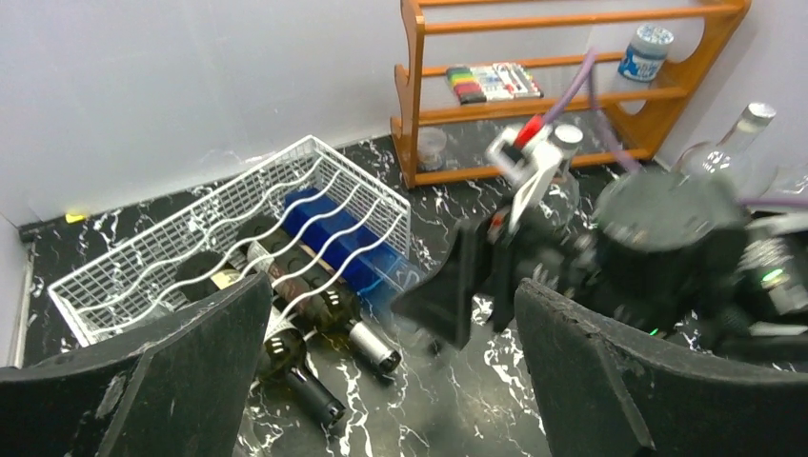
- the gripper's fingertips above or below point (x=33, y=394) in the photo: above
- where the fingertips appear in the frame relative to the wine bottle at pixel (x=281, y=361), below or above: above
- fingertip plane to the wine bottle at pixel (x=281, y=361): 11.1 centimetres
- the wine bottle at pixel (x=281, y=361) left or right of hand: left
